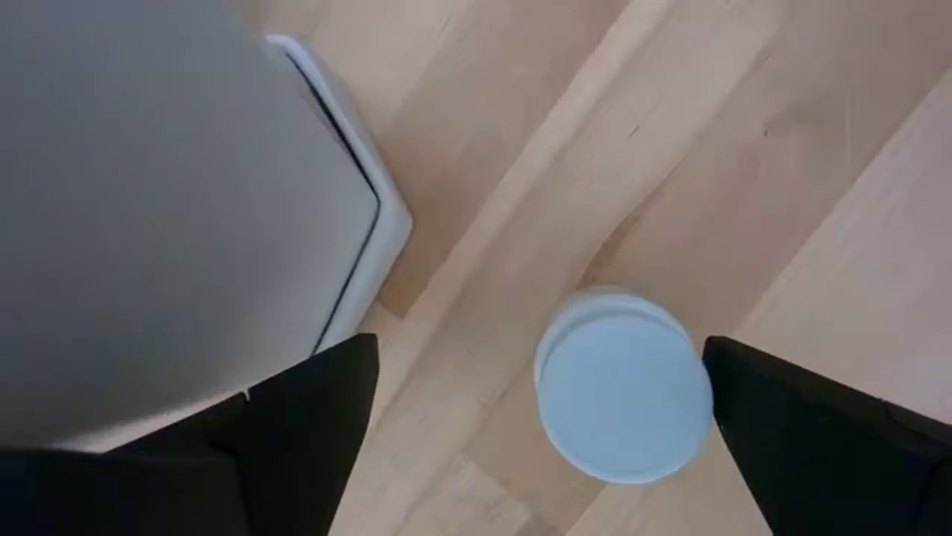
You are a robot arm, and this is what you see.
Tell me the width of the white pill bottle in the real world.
Roughly 3.6 centimeters.
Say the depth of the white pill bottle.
It's 10.0 centimeters away.
